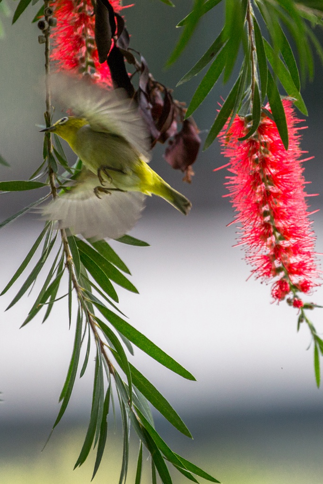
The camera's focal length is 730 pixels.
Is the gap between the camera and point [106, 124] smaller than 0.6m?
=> Yes
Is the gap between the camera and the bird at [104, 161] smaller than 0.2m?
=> No
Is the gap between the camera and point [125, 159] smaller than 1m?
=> Yes
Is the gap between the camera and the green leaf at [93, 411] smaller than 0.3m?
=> No
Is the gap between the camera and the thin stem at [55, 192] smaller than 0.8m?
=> Yes
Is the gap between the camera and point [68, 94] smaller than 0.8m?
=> Yes
